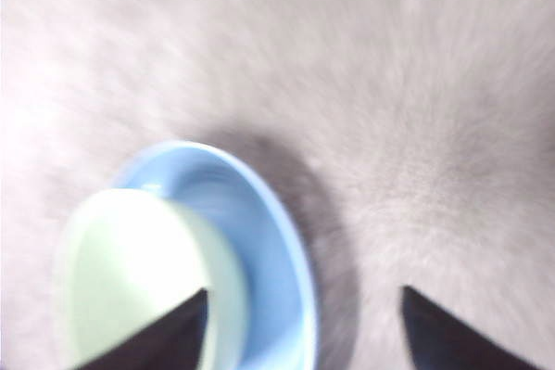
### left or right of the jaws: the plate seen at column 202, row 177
left

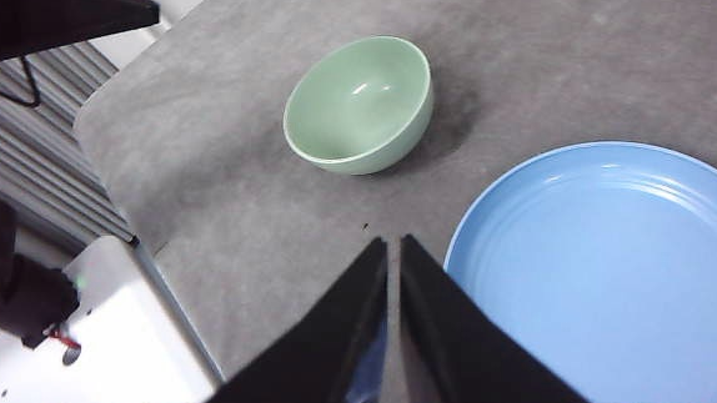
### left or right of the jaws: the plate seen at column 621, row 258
right

